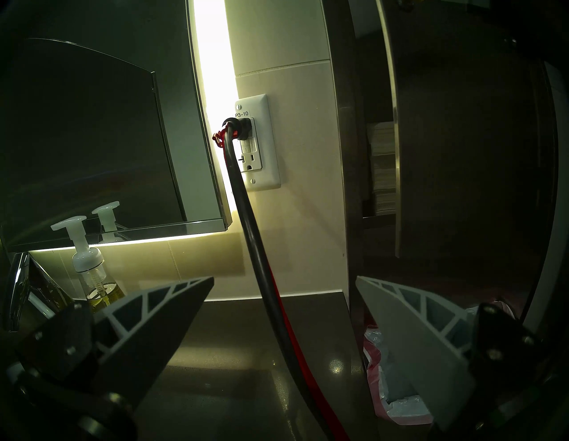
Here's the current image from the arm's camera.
<question>quick check: the spot at (476,256) or the door at (461,153) closer to cam? Tell me briefly.</question>
<answer>The door at (461,153), I think.</answer>
<question>I need the actual distance from the door at (461,153) to the spot at (221,162), not the on-screen one. Roughly is fine. Tell me briefly.</question>
<answer>Approximately 325 mm.</answer>
<question>Checking: how far is the spot at (456,210) from my camera right now? Roughly is fine. Tell me briefly.</question>
<answer>The spot at (456,210) sits about 295 mm away.</answer>
<question>Distance of the spot at (472,179) relative to the spot at (177,146)? Roughly is fine. Tell me briefly.</question>
<answer>Straight line: 402 mm.</answer>
<question>Camera-to-spot at (431,343) range? Roughly is fine. Tell me briefly.</question>
<answer>About 60 mm from the camera.</answer>
